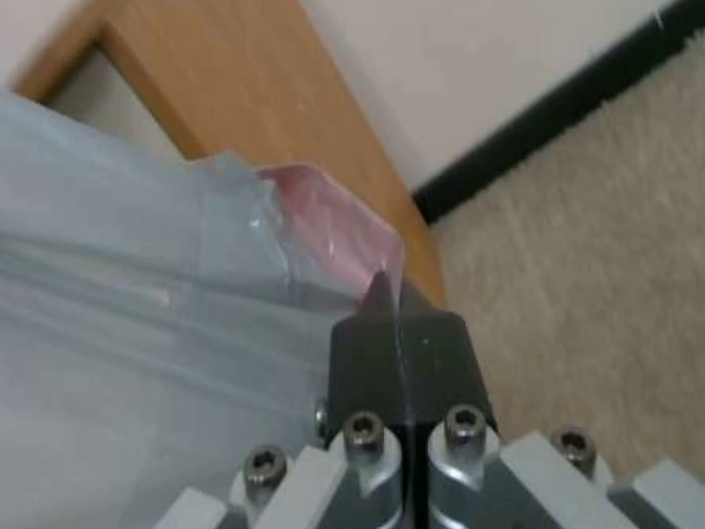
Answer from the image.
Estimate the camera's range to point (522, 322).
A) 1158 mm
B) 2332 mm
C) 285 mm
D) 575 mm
D)
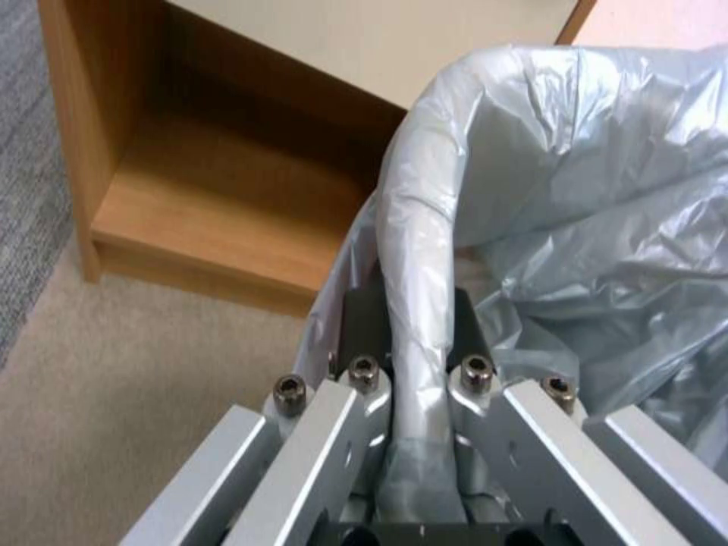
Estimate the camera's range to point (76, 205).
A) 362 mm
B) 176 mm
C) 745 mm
A)
